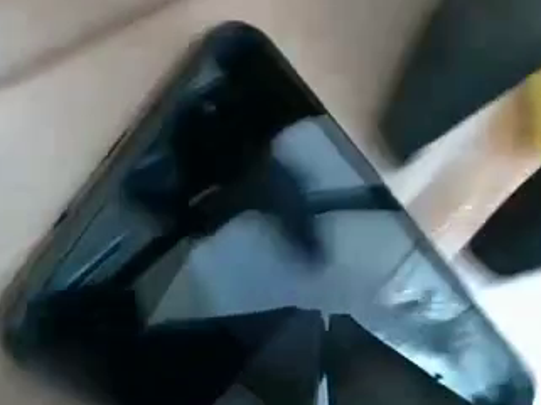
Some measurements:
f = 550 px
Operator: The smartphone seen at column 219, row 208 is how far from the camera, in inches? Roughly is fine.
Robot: 5 inches
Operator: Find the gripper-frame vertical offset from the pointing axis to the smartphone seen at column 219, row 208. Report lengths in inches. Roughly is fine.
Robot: 1 inch up
